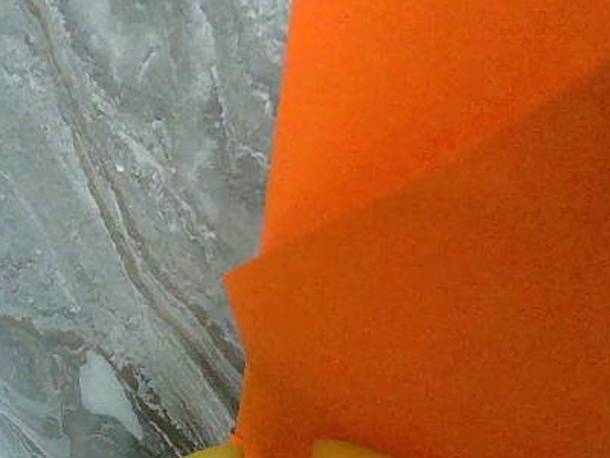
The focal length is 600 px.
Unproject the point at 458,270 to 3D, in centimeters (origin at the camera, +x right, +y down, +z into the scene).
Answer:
(1.6, 0.4, 6.4)

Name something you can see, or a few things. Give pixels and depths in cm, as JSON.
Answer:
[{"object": "paper", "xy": [522, 183], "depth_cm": 5.7}]

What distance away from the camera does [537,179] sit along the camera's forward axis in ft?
0.185

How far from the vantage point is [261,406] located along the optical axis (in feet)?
0.297

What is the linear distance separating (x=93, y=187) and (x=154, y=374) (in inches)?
1.49

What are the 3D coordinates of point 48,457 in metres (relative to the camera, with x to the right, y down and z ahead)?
(-0.069, 0.061, 0.155)

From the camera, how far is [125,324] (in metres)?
0.115

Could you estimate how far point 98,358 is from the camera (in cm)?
12.5

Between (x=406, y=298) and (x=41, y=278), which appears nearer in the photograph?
(x=406, y=298)

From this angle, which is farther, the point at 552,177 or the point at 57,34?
the point at 57,34

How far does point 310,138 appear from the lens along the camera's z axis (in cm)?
7.3

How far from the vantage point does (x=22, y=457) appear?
0.166 meters

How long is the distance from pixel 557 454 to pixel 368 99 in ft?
0.144

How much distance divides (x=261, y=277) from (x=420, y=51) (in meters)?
0.037

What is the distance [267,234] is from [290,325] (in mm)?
13

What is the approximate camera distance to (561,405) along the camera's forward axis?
0.063m

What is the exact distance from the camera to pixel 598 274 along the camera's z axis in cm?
5.6

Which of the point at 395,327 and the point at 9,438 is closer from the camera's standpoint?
the point at 395,327
